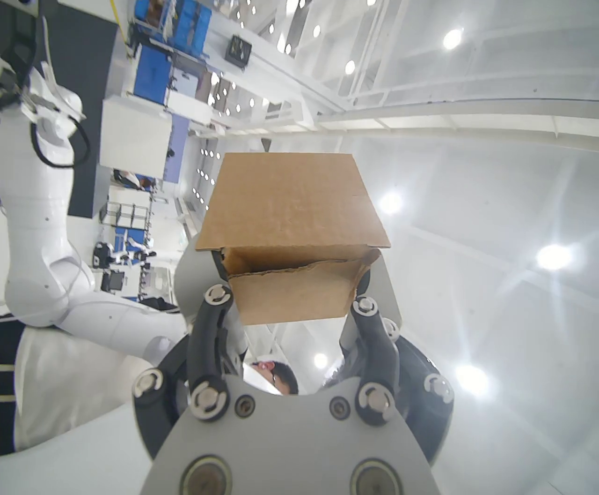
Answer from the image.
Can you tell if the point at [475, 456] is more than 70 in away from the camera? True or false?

True

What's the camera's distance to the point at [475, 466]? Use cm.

386.1 cm

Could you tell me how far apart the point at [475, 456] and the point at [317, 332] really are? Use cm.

418.9 cm

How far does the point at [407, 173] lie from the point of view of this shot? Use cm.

578.5 cm

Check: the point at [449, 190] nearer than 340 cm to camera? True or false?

False

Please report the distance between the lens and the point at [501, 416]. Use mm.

3737 mm

